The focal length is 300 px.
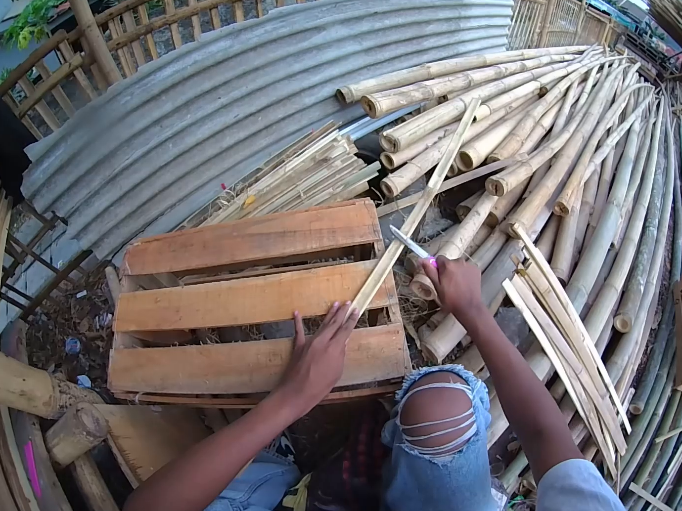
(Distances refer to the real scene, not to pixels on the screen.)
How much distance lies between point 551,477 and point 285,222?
23.26 inches

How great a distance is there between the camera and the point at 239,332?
832 millimetres

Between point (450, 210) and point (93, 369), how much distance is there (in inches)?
60.42

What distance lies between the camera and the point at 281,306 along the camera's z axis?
496mm

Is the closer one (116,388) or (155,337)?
(116,388)

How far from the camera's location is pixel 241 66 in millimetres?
768

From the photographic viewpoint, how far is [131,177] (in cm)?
76.7

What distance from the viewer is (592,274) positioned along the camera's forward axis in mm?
675

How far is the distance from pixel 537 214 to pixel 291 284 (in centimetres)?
76.7

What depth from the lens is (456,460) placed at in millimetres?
281

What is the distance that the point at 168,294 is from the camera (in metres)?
0.522

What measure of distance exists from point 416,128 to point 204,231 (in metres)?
0.668

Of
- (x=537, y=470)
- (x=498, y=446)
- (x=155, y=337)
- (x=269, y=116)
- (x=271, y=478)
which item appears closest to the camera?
(x=537, y=470)

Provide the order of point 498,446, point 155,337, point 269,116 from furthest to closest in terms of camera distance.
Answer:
point 269,116 → point 498,446 → point 155,337

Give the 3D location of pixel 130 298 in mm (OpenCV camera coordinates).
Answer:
(-440, 88, 522)

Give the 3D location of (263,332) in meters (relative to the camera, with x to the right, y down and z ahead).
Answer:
(-0.227, 0.223, 0.846)

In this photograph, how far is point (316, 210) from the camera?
1.933 ft

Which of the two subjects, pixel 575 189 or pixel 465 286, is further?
pixel 575 189

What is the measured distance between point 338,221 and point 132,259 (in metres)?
0.472

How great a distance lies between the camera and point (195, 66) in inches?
27.05

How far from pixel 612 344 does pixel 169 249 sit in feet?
4.780

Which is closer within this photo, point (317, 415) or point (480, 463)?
point (480, 463)

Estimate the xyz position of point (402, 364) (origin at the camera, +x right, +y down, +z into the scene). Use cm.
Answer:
(9.3, 16.4, 43.0)
